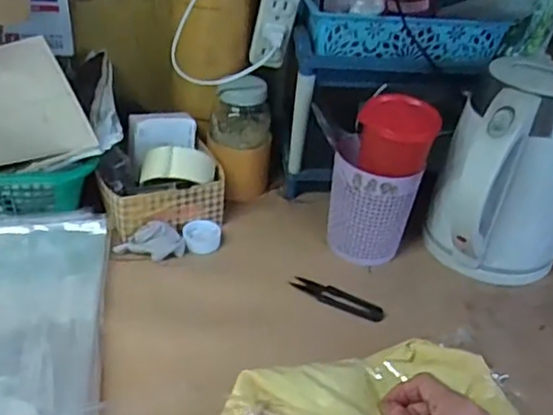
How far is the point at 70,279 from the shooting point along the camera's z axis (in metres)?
0.61

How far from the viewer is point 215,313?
628 millimetres

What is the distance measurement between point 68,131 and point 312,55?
279mm

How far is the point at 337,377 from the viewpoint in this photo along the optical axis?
1.663ft

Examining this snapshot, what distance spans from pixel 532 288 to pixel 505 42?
28.6 cm

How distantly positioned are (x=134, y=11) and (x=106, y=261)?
0.36 meters

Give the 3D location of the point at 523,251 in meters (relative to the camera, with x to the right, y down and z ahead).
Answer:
(0.264, 0.047, 0.678)

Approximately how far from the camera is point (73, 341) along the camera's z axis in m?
0.54

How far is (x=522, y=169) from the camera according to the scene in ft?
2.07

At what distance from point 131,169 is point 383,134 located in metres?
0.30

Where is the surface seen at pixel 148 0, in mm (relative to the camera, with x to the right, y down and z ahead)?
(-166, -267, 808)

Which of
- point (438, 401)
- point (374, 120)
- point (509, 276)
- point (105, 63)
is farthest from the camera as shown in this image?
point (105, 63)

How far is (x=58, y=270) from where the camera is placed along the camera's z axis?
0.62 m

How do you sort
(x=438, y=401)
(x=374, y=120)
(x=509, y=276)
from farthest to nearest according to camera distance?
1. (x=509, y=276)
2. (x=374, y=120)
3. (x=438, y=401)

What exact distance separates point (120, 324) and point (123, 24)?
0.42 m

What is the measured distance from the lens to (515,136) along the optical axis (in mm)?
588

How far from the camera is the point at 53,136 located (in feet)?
2.08

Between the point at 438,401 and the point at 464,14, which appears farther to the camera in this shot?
the point at 464,14

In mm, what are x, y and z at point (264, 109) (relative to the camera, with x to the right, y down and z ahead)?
(-15, -119, 761)

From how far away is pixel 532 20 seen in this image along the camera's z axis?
28.21 inches

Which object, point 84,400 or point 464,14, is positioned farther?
point 464,14

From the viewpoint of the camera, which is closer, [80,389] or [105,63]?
[80,389]

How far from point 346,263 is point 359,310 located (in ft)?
0.25
